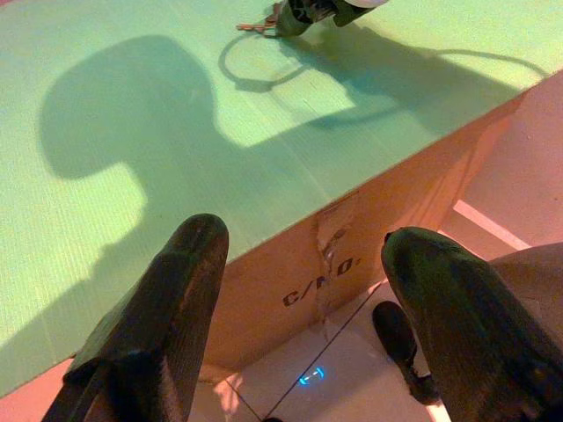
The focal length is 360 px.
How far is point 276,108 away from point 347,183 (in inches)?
3.49

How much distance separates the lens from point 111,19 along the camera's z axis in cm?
36.8

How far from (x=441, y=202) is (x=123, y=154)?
415 mm

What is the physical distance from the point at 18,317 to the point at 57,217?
2.78 inches

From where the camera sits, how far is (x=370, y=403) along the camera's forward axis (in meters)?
0.643

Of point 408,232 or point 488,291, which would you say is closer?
point 488,291

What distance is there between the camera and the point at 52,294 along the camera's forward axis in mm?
226

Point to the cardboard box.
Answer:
(370, 256)

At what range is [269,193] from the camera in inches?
10.01

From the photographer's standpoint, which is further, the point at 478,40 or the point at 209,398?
the point at 209,398

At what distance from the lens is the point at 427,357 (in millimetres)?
85

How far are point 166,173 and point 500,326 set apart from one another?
0.805ft

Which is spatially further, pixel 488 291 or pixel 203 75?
pixel 203 75

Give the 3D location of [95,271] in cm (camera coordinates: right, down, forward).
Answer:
(-12.5, 4.0, 23.1)

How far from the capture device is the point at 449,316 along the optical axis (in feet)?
0.236

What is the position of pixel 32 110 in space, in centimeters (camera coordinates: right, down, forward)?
(-22.5, -9.0, 31.2)

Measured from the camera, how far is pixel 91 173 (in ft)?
0.885

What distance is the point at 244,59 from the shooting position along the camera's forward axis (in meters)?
0.317
